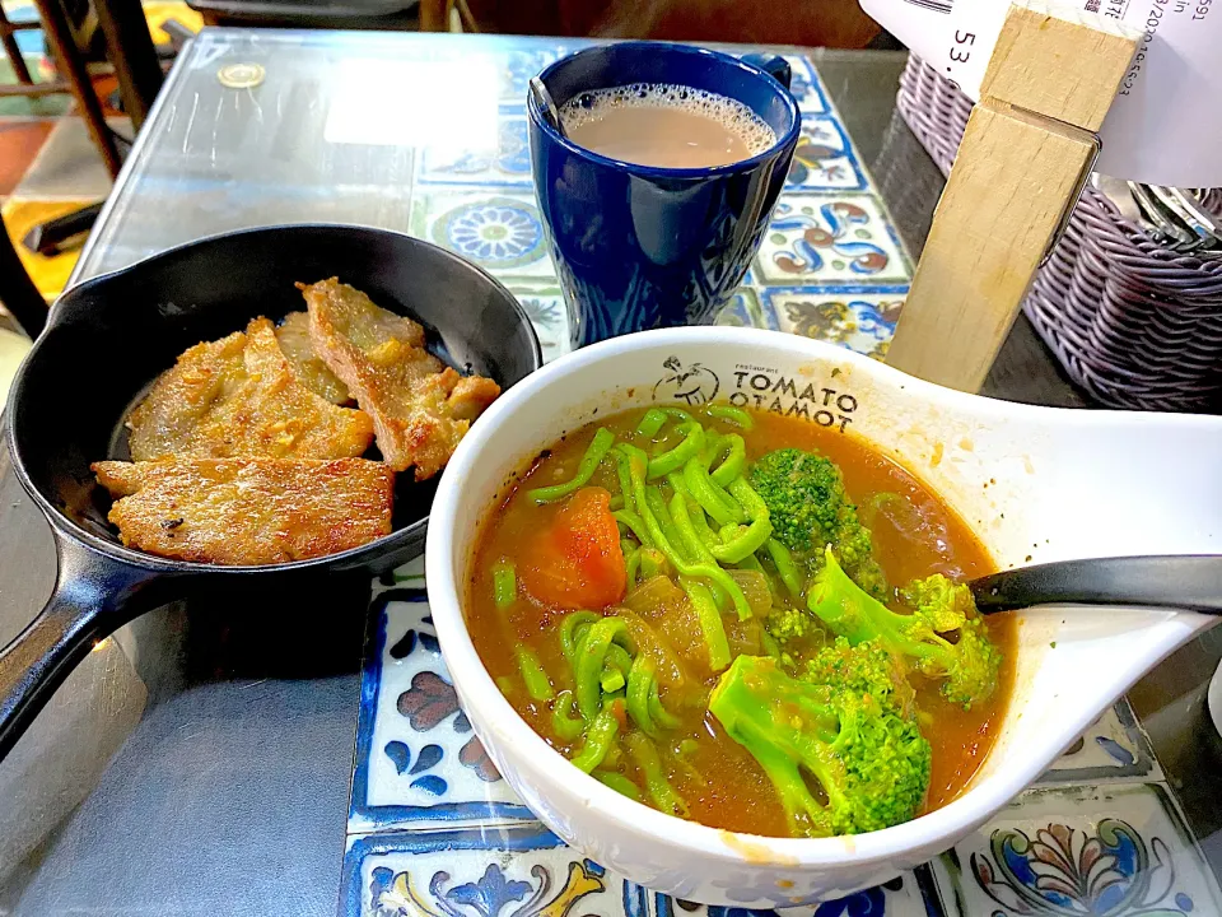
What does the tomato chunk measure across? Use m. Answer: 0.028 m.
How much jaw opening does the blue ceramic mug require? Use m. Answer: 0.085 m.
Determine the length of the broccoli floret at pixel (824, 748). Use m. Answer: 0.058 m.
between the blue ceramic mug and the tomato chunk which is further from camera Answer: The blue ceramic mug.
